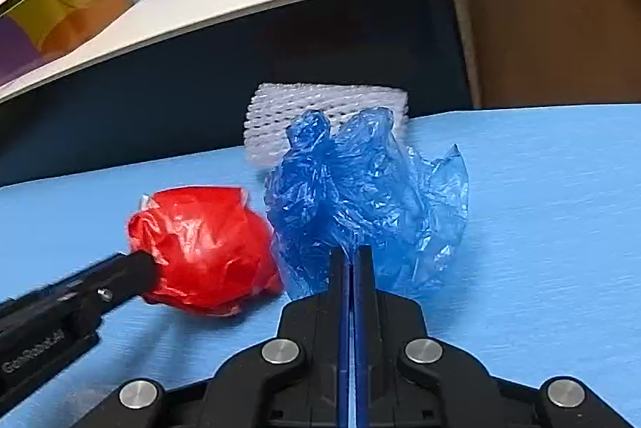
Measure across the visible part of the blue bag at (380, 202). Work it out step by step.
True span ≈ 6.7 cm
Edges: (266, 203), (467, 202)
Span in pixels = √((467 − 266)² + (203 − 202)²) = 201 px
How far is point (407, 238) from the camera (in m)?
0.140
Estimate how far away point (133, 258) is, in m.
0.181
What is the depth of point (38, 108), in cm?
33.4
